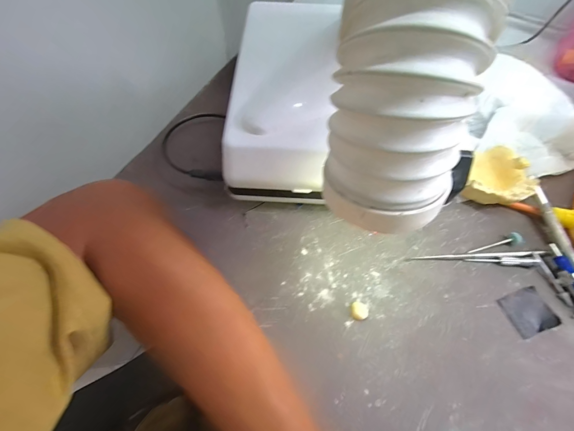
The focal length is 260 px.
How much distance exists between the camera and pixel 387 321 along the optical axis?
0.694ft

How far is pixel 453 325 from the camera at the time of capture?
211 mm

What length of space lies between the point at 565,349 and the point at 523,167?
0.154 meters

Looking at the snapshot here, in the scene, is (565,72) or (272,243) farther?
(565,72)

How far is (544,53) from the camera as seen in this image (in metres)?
0.327

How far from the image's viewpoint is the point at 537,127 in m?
0.266

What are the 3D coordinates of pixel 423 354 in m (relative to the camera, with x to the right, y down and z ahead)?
(0.106, 0.108, 0.203)

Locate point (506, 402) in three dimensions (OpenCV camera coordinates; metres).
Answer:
(0.160, 0.136, 0.190)

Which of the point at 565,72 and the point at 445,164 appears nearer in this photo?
the point at 445,164

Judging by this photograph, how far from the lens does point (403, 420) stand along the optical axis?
186mm

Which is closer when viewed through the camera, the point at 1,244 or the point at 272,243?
the point at 1,244

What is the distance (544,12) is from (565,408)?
0.413 m

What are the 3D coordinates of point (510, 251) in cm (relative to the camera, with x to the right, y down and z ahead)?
(19.9, 3.2, 23.3)

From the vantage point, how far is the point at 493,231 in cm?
24.3

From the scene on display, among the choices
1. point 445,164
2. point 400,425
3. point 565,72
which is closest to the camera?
point 445,164

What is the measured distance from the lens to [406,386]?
195mm

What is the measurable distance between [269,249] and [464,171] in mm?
168

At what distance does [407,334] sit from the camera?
0.208 metres

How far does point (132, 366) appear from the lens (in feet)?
1.185

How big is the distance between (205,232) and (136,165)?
104mm

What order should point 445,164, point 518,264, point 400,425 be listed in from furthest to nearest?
1. point 518,264
2. point 400,425
3. point 445,164

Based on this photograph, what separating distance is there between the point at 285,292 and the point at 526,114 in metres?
0.304

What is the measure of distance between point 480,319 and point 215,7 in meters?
0.631
